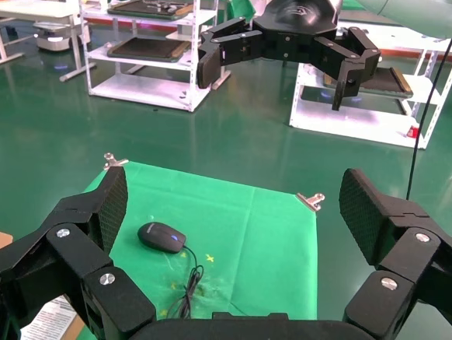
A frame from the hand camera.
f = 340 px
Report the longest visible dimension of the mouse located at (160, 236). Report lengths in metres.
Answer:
0.095 m.
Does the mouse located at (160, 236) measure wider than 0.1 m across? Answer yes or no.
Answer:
No.
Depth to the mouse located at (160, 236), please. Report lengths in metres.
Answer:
0.675 m.
